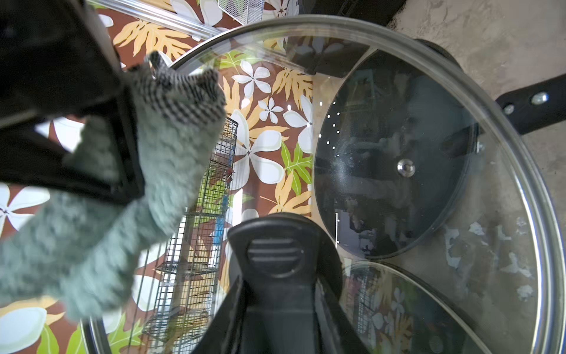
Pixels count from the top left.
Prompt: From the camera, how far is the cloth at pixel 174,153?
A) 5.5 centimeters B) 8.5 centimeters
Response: B)

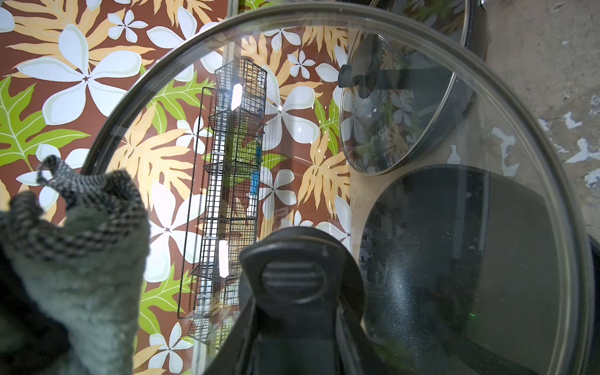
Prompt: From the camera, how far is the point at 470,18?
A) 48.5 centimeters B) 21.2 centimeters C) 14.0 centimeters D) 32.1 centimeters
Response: B)

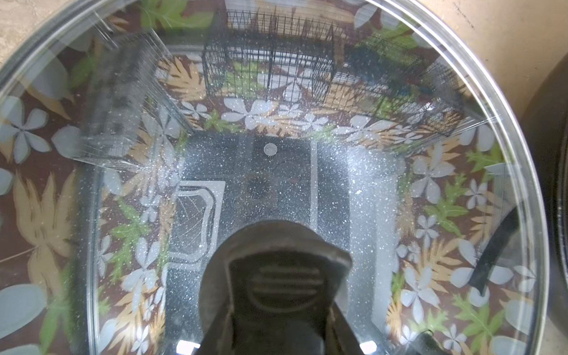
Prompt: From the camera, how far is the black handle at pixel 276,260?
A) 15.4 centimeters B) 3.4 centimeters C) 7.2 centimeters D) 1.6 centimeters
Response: C)

